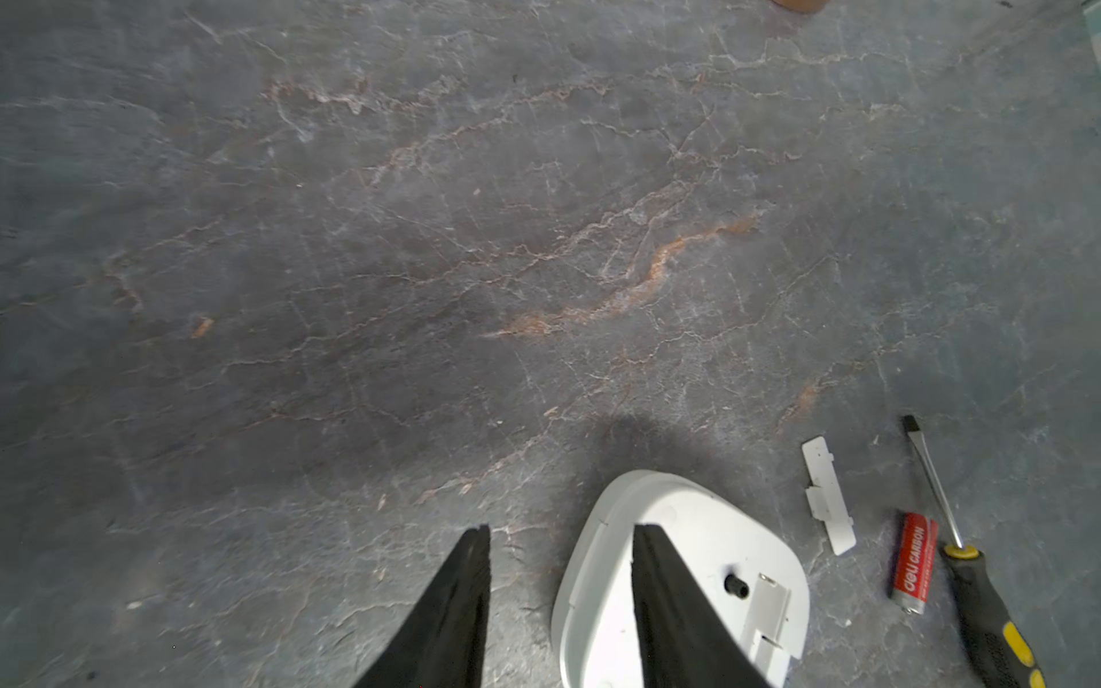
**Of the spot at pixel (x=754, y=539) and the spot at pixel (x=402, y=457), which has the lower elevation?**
the spot at pixel (x=402, y=457)

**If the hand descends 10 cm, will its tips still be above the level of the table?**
no

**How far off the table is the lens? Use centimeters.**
roughly 17.4 cm

